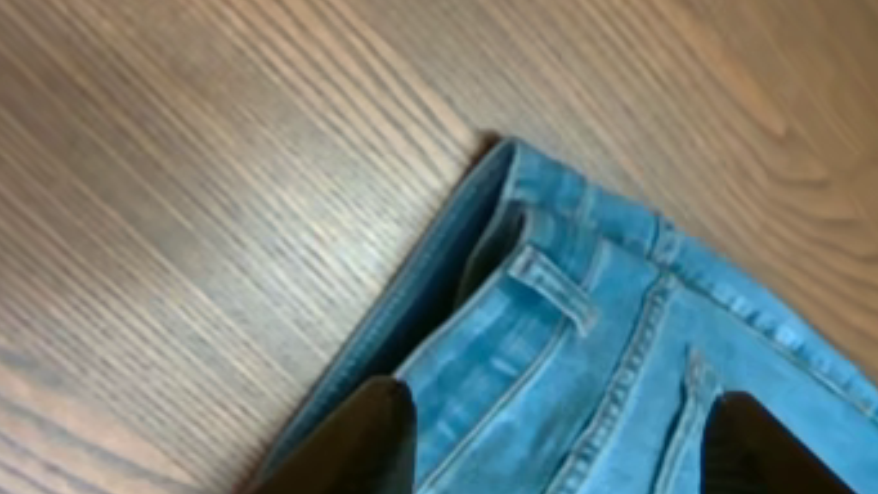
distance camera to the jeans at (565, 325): 32.2 centimeters
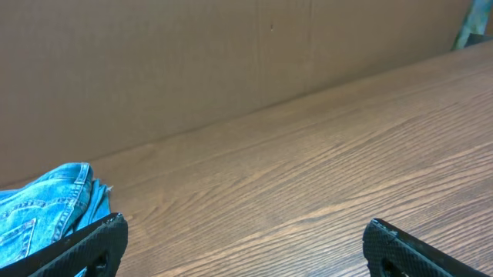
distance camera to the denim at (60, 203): 34.1 centimeters
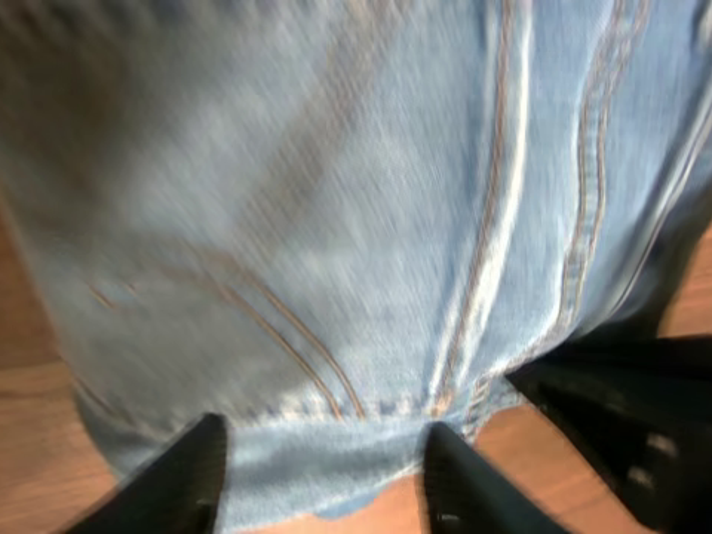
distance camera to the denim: 17.1 centimeters
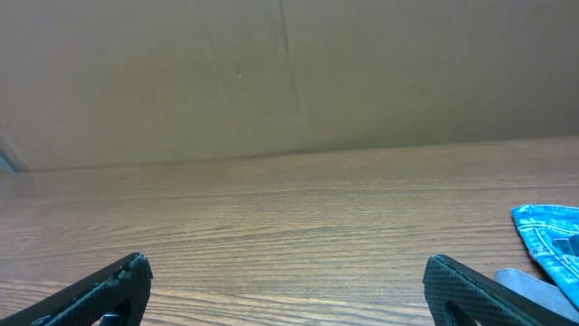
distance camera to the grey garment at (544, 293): 23.6 centimeters
